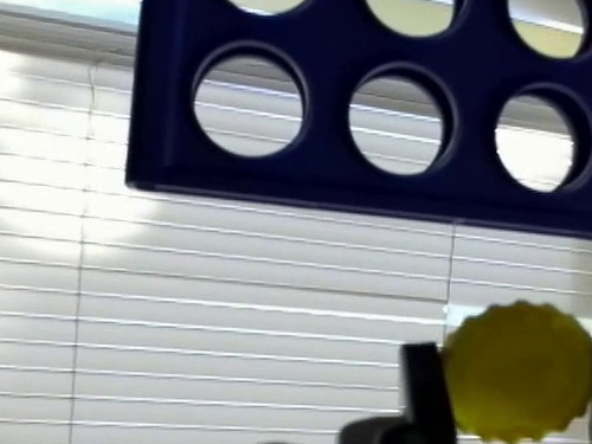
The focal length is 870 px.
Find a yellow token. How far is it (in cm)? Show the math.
Position in the image: (521, 352)
Endpoints: (511, 305), (532, 438)
Apparent size = √((532 − 511)² + (438 − 305)²) = 135 px
Actual size ≈ 2.5 cm
Distance = focal length × actual size ÷ apparent size = 870 × 2.5 ÷ 135 = 16.1 cm
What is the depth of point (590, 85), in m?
0.209
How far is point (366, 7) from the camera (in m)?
0.199
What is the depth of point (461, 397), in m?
0.158
